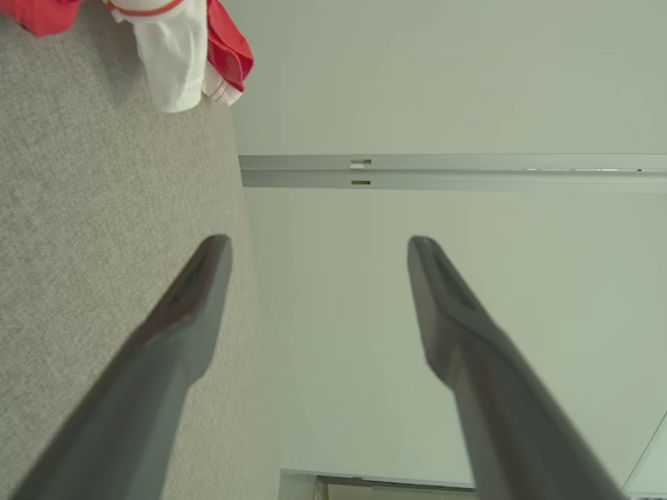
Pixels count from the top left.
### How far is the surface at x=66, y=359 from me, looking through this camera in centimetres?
18.4 cm

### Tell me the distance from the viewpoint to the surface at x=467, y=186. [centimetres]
80.7 cm

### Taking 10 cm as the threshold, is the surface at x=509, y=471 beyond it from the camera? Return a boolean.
False

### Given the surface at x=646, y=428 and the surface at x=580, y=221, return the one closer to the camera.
The surface at x=580, y=221

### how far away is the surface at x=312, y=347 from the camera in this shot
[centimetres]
108.2 cm

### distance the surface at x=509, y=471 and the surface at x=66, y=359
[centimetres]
18.5 cm

